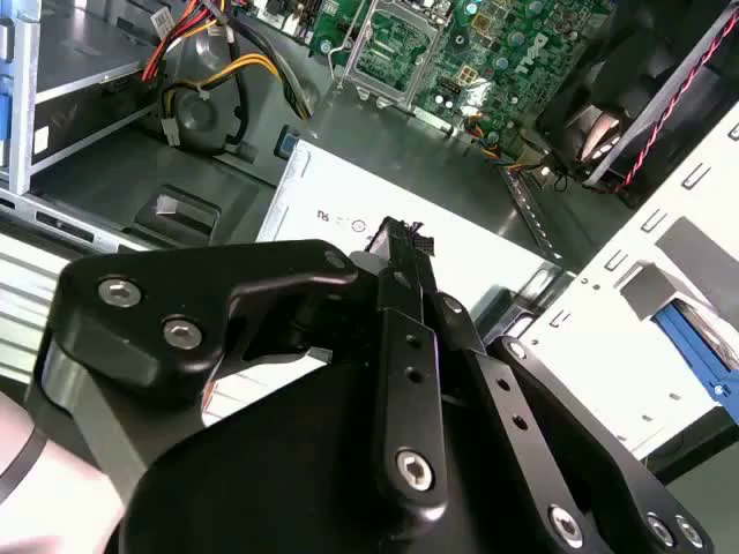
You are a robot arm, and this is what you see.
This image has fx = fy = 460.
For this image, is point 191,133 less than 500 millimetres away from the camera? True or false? True
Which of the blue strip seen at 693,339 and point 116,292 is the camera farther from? blue strip seen at 693,339
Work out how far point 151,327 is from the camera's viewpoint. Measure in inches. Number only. 2.7
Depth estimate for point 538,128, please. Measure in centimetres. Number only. 26.3
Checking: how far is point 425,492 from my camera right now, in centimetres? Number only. 6.1
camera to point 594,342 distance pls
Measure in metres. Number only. 0.443
